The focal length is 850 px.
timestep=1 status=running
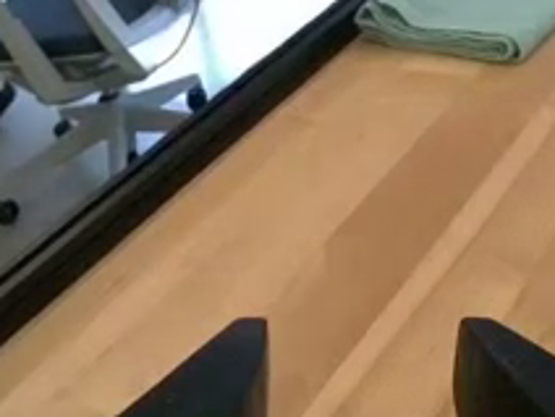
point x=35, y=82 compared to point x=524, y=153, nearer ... Point x=524, y=153.
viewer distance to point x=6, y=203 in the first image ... 2.21 m.
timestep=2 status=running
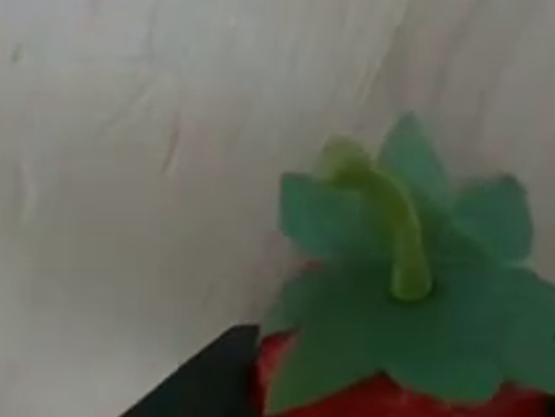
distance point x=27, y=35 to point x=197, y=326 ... 0.04 m.
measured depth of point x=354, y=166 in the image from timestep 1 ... 0.44 m.
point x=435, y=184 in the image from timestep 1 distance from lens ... 0.41 m.
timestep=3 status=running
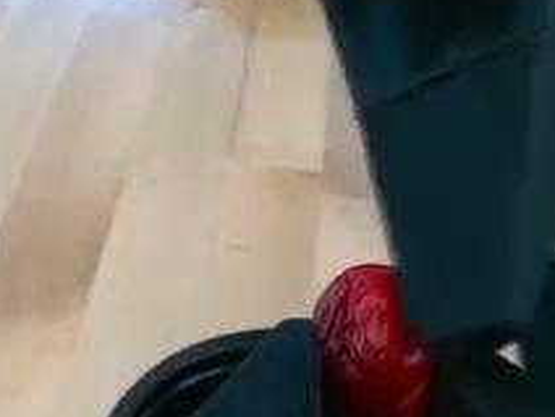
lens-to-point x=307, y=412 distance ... 0.08 m.
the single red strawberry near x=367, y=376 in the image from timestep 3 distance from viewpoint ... 0.10 m.
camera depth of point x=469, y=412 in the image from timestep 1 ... 0.10 m.
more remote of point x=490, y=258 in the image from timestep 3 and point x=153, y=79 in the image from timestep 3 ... Point x=153, y=79 in the image from timestep 3.
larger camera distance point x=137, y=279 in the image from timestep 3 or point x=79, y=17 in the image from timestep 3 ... Point x=79, y=17 in the image from timestep 3.
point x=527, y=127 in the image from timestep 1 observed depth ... 0.44 m.
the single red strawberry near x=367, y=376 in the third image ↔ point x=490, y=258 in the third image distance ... 0.02 m.
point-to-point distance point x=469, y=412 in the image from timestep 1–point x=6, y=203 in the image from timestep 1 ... 2.24 m.
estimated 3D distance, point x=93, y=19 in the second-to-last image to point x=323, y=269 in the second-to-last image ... 0.04 m.
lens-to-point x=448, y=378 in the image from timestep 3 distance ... 0.09 m.
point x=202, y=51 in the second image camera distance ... 0.09 m.
